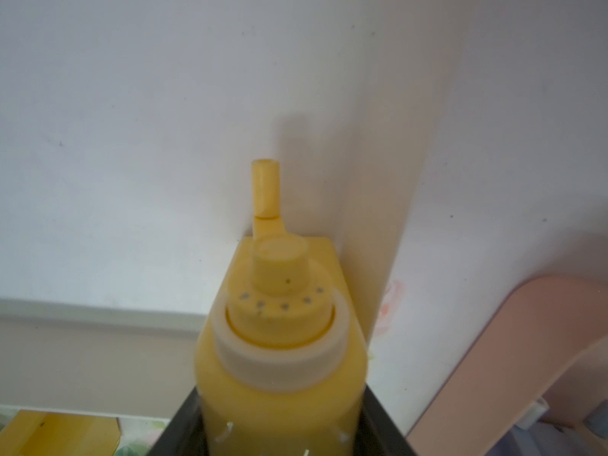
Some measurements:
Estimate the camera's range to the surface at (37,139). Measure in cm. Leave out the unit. 10.1
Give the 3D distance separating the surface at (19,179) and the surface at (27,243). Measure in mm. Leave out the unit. 33
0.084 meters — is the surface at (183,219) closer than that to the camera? Nope
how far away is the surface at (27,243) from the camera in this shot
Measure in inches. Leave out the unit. 4.7
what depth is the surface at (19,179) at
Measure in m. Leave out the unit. 0.106
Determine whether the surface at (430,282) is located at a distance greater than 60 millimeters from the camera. Yep
